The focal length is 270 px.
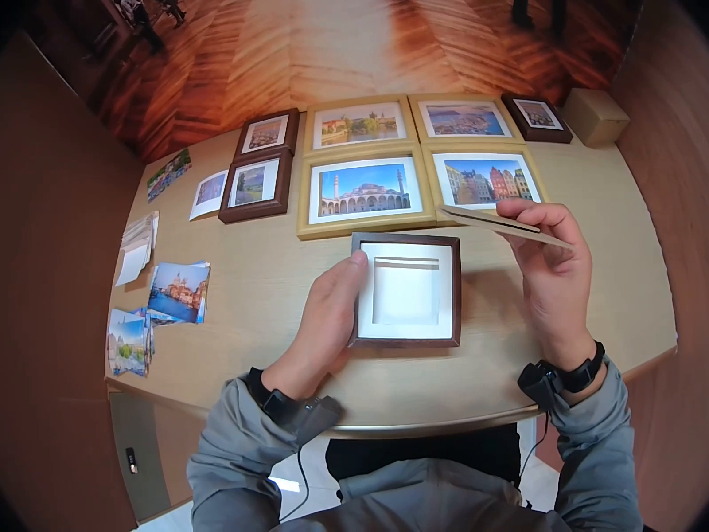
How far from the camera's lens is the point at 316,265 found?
0.38 meters

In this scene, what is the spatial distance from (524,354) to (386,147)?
1.219 ft

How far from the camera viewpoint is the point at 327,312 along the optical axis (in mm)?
262

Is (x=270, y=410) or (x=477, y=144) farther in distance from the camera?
(x=477, y=144)

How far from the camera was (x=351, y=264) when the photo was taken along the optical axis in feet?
0.89

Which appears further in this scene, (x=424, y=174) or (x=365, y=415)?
(x=424, y=174)

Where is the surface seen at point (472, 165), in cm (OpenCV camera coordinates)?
(18.8, -16.2, 38.7)

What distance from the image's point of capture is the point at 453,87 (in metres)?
0.43

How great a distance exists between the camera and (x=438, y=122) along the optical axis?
42.9 cm

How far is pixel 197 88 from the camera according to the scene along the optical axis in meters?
0.38

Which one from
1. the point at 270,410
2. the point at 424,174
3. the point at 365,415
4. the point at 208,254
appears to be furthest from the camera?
the point at 208,254

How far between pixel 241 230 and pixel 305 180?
134mm

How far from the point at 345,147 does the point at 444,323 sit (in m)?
0.32

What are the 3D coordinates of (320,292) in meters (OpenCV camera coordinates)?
(-0.034, 0.027, 0.275)

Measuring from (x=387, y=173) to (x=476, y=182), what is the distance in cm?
14.0

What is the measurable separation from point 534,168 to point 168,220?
0.70 meters

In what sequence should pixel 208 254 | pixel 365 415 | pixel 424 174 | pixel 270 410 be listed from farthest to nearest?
pixel 208 254 → pixel 424 174 → pixel 365 415 → pixel 270 410

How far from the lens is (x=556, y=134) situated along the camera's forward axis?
0.38 m

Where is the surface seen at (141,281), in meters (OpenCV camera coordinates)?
(-0.432, 0.029, 0.430)

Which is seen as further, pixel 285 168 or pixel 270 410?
pixel 285 168

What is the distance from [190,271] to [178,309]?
0.07 metres

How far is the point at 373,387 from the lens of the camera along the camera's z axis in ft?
1.03

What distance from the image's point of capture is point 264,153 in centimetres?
44.3
